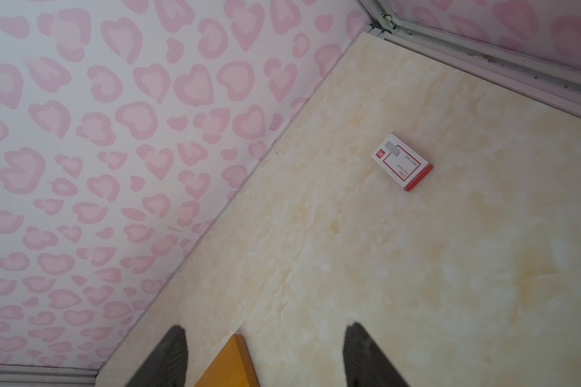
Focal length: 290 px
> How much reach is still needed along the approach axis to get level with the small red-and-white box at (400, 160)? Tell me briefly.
That'd be 26.9 centimeters.
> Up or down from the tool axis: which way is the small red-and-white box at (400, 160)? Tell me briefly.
Move the gripper down.
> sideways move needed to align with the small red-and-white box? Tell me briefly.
Probably 17.1 centimeters to the right.
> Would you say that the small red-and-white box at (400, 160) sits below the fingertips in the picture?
No.
